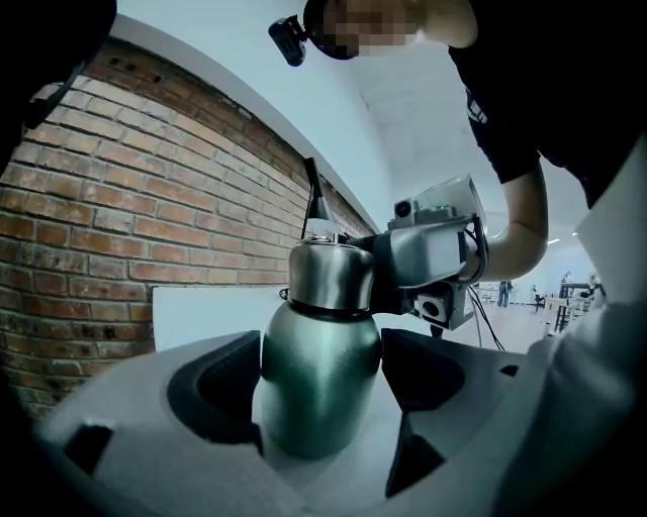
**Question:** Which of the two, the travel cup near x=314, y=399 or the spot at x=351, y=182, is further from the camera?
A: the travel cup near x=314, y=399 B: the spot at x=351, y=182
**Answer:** B

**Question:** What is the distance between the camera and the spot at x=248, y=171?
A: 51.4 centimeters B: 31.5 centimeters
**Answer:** A

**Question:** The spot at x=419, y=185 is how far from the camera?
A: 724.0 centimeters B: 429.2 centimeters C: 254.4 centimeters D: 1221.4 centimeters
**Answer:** C

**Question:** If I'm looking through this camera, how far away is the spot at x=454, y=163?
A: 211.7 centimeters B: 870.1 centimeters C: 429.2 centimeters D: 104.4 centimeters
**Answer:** A

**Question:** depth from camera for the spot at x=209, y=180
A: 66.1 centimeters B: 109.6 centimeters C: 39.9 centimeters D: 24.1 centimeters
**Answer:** C

